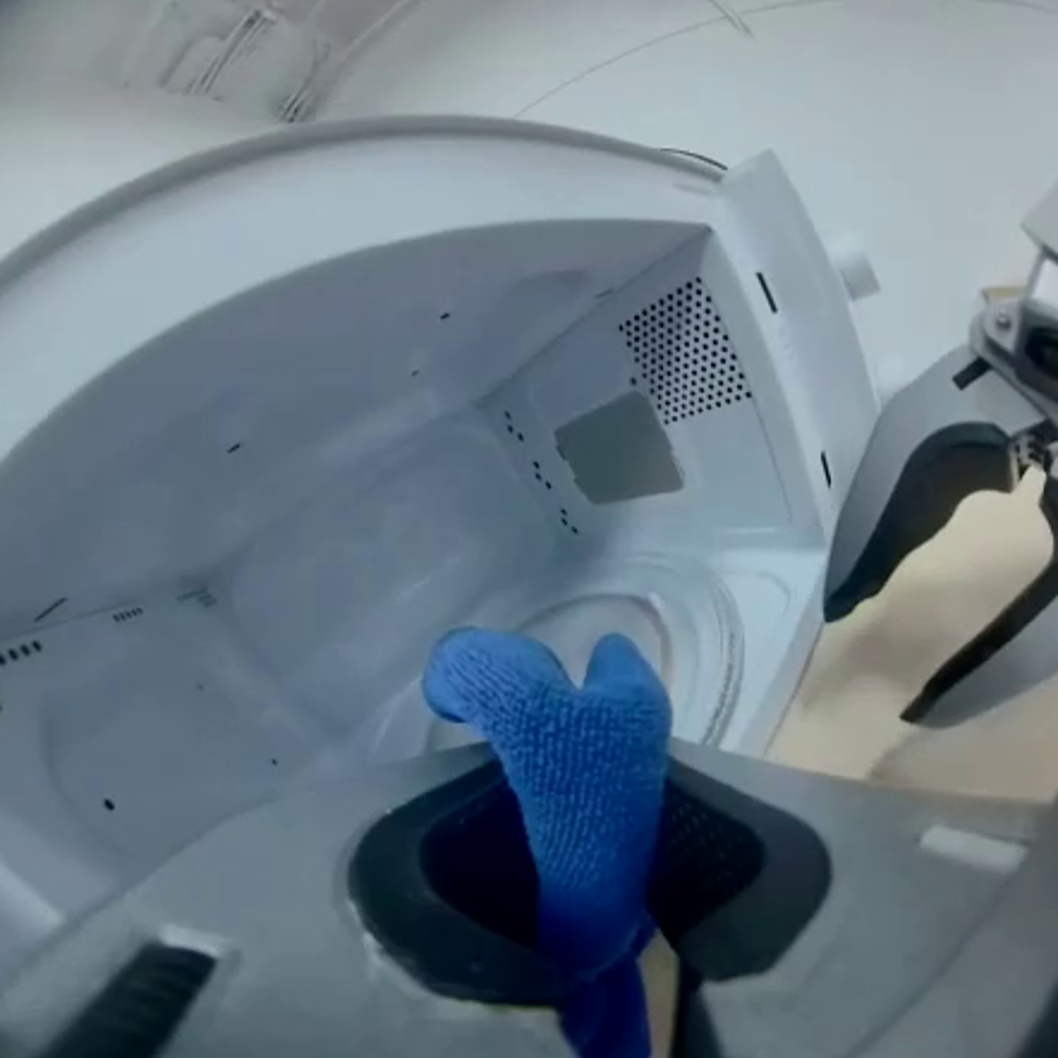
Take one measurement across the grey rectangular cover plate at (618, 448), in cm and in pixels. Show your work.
Physical span ≈ 6.9 cm
Edges: (595, 410), (638, 495)
Span in pixels = √((638 - 595)² + (495 - 410)²) = 95 px
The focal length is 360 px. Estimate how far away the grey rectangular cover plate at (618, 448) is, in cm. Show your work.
Distance from the camera = focal length × physical span / span in pixels = 360 × 6.9 / 95 = 26.1 cm
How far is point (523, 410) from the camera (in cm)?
29.3
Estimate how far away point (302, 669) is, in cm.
24.4
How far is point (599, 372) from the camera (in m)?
0.219
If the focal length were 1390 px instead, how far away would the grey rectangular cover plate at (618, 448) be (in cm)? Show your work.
Distance from the camera = focal length × physical span / span in pixels = 1390 × 6.9 / 95 = 101.0 cm
